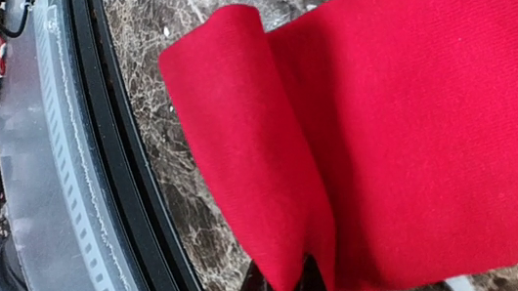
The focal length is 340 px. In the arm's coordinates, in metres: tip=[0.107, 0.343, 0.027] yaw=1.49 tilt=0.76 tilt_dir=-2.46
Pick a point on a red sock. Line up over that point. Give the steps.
Red sock: pixel (406, 136)
Going straight down, the gripper lands at: (320, 252)
Gap right in the image ~ 0.026 m
Gap up in the image ~ 0.035 m
Image right, in the arm's axes = (cos(yaw), sin(yaw)) = (cos(1.49), sin(1.49)) = (0.081, 0.997)
Image up, in the arm's axes = (-sin(yaw), cos(yaw)) = (-0.997, 0.081)
Move = gap right * image right + gap up * image up = 0.026 * (0.081, 0.997) + 0.035 * (-0.997, 0.081) = (-0.033, 0.029) m
New position = tip + move = (0.107, 0.343) + (-0.033, 0.029) = (0.074, 0.372) m
Length of the move = sqrt((-0.033)**2 + 0.029**2) = 0.044 m
Lined up to begin with (within 0.02 m)? 0.044 >= 0.02, so no
